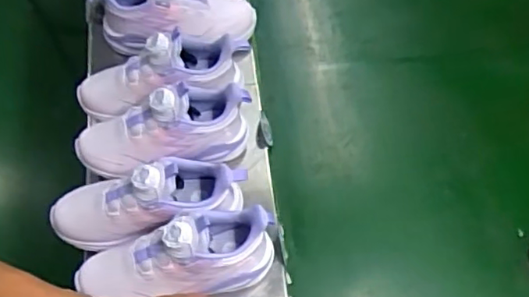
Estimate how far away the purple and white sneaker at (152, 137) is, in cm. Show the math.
Edge pixels: (75, 144), (247, 120)
Actual size parallel to the image plane ~ 21.5 cm
Size in pixels = sqrt((247 - 75)**2 + (144 - 120)**2) = 174 px
Focal length ~ 580 px
Distance from the camera = focal length * actual size / size in pixels = 580 * 21.5 / 174 = 71.7 cm
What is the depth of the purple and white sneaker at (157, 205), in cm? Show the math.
Edge pixels: (52, 228), (246, 171)
Actual size parallel to the image plane ~ 23.1 cm
Size in pixels = sqrt((246 - 52)**2 + (228 - 171)**2) = 202 px
Distance from the camera = focal length * actual size / size in pixels = 580 * 23.1 / 202 = 66.3 cm
